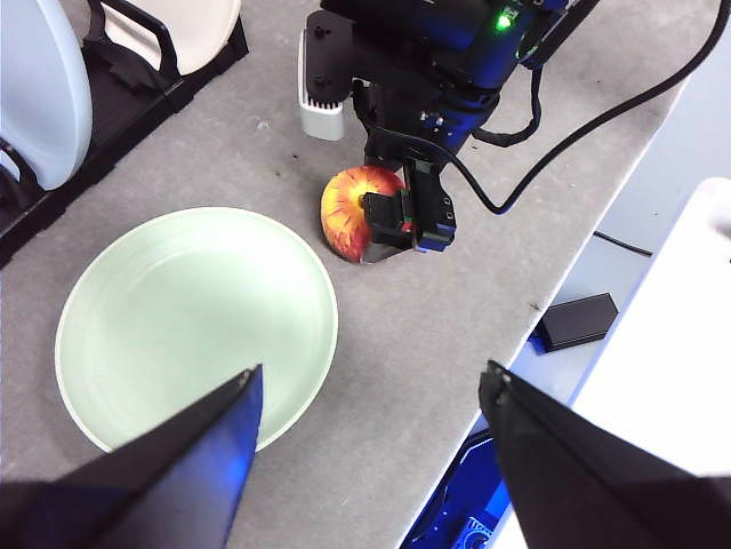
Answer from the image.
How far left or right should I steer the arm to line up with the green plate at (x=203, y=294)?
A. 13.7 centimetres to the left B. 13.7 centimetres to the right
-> A. 13.7 centimetres to the left
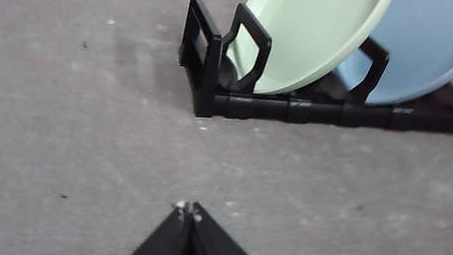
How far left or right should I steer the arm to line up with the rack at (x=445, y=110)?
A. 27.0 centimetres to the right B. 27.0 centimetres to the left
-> A. 27.0 centimetres to the right
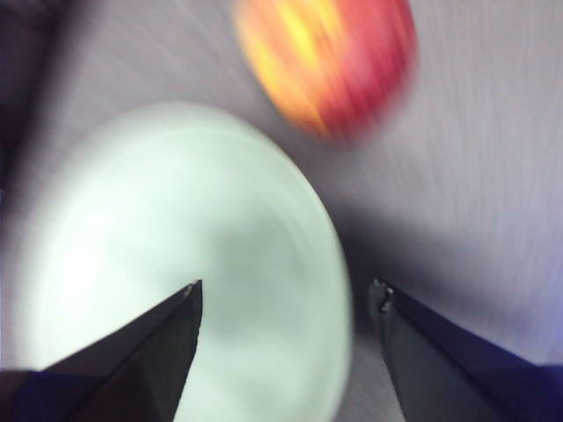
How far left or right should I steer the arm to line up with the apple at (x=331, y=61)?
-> 1.9 centimetres to the right
